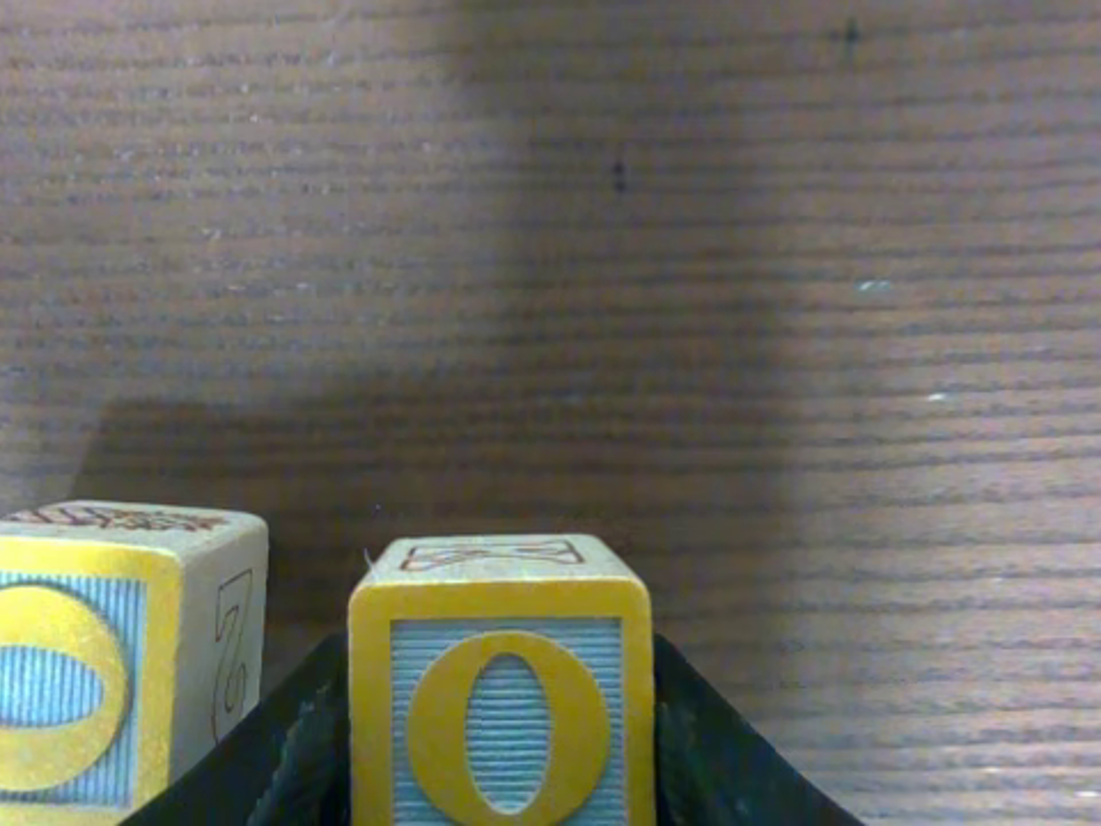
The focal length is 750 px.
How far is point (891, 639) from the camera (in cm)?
10.2
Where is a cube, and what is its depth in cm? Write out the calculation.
Location: (498, 620)
Edge pixels: (349, 680), (652, 680)
Apparent size = 652 - 349 = 303 px
Real size ≈ 3.0 cm
Distance = focal length × real size / apparent size = 750 × 3.0 / 303 = 7.4 cm
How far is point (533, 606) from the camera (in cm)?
7.5
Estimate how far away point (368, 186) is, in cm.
10.3
